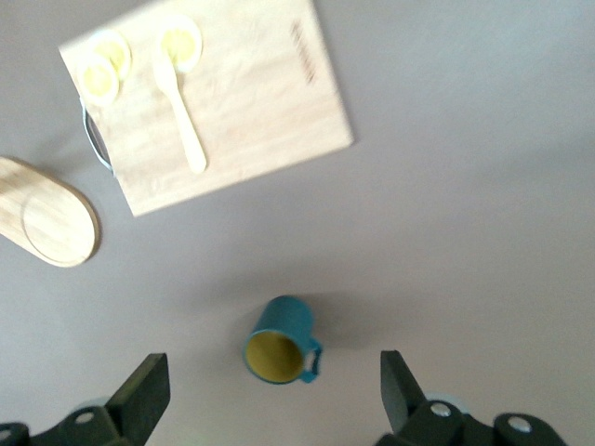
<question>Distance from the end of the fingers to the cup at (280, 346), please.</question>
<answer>352 millimeters.</answer>
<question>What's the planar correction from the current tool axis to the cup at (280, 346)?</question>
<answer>13 millimeters left, 147 millimeters down.</answer>
